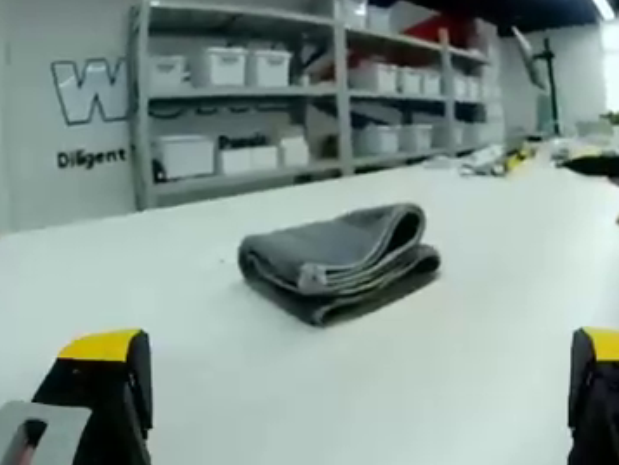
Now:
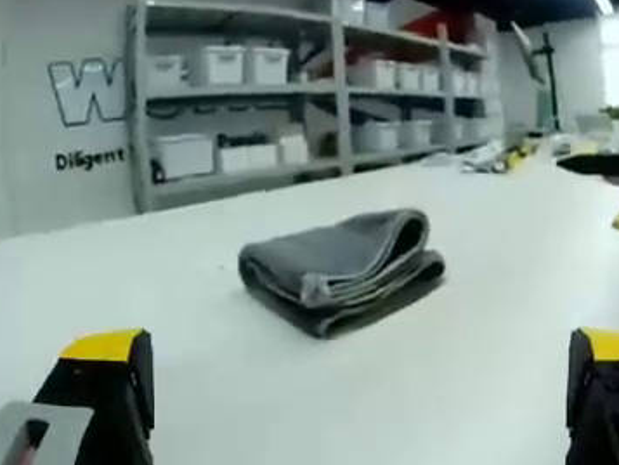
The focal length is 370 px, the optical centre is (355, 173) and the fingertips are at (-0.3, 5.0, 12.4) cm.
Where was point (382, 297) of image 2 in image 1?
[379, 287]
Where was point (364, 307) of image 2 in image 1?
[361, 297]
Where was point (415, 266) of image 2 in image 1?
[411, 258]
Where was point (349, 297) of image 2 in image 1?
[345, 286]
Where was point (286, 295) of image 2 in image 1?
[284, 284]
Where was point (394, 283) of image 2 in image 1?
[391, 274]
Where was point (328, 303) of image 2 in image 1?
[324, 291]
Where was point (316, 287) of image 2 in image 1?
[313, 276]
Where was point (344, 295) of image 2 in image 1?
[340, 284]
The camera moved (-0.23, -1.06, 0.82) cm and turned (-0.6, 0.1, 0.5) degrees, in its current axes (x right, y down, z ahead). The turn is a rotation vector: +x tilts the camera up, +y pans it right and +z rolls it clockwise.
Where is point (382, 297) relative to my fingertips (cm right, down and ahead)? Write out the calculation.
Match in image 1: (379, 287)
Lens distortion: too large to triangulate
Depth ≈ 33.7 cm
Right of the camera ≈ 2.6 cm
Down from the camera ≈ 11.8 cm
From the fingertips = (right, down, depth) - fingertips = (2.6, 11.8, 33.7) - (-0.3, 5.0, 12.4) = (2.9, 6.8, 21.3) cm
Between the fingers? no
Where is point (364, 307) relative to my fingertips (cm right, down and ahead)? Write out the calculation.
Match in image 1: (361, 297)
Lens distortion: too large to triangulate
Depth ≈ 32.6 cm
Right of the camera ≈ 0.9 cm
Down from the camera ≈ 12.4 cm
From the fingertips = (right, down, depth) - fingertips = (0.9, 12.4, 32.6) - (-0.3, 5.0, 12.4) = (1.2, 7.4, 20.2) cm
Between the fingers? no
